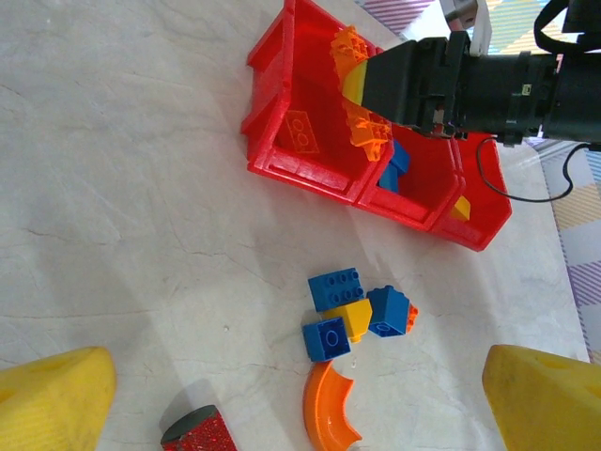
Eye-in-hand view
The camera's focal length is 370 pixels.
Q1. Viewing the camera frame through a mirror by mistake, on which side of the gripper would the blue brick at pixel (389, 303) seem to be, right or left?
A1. left

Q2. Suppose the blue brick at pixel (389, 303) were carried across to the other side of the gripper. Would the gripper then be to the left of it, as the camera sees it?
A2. no

